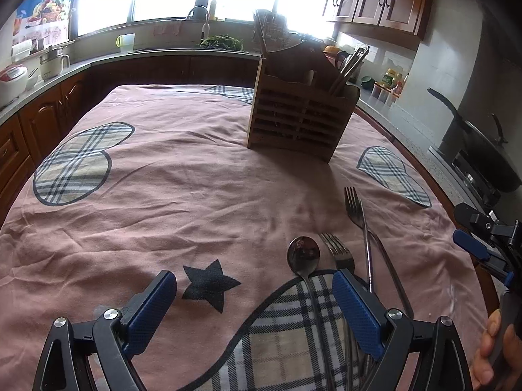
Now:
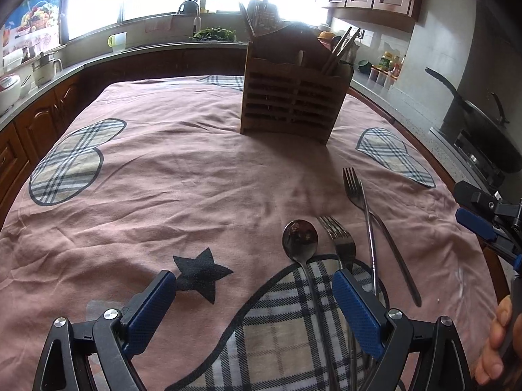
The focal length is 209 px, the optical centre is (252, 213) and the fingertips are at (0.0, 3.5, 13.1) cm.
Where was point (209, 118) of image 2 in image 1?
[216, 130]
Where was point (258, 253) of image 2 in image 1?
[264, 266]
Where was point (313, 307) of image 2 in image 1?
[314, 318]
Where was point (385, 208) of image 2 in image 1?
[383, 227]
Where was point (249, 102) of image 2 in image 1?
[258, 118]
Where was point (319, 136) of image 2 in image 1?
[323, 154]
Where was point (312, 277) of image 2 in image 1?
[313, 290]
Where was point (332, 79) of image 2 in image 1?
[339, 100]
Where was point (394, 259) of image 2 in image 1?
[390, 275]
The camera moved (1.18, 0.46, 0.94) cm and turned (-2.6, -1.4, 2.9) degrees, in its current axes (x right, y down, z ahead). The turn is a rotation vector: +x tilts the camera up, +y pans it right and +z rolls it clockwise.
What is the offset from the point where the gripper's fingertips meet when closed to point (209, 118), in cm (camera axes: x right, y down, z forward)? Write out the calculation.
Same point in image 1: (216, 130)
Lens distortion: small
With the camera's turn undone = (216, 130) rotated by (2.6, 1.4, -2.9) degrees = (216, 121)
Shift in x = 216 − 209 = 7 px, too small to triangulate
Depth ≈ 30.4 cm
Right of the camera ≈ -6.9 cm
Down from the camera ≈ -15.2 cm
Offset = (right, down, depth) − fingertips = (-6.9, -15.2, 30.4) − (0.0, 3.5, 13.1) = (-6.9, -18.7, 17.3) cm
Is that point where the fingertips would close? no
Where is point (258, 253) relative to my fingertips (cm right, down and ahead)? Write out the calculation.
Same point in image 1: (264, 266)
Lens distortion: small
With the camera's turn undone = (264, 266) rotated by (2.6, 1.4, -2.9) degrees = (271, 255)
Shift in x = 271 − 258 = 13 px
Pixels from centre = 271 − 252 = 19 px
Depth = (focal length × move right − pixels from centre × move ahead) / shift = (209 × 1.18 − 19 × 0.94) / 13 = (246.62 − 17.86) / 13 = 228.76 / 13 = 17.6 cm
Right of the camera = (x − centre x) × depth / focal length = (258 − 252) × 17.6 / 209 = 0.5 cm
Down from the camera = (y − centre y) × depth / focal length = (253 − 213) × 17.6 / 209 = 3.4 cm
Offset = (right, down, depth) − fingertips = (0.5, 3.4, 17.6) − (0.0, 3.5, 13.1) = (0.5, -0.1, 4.5) cm
Is that point where the fingertips would close? no
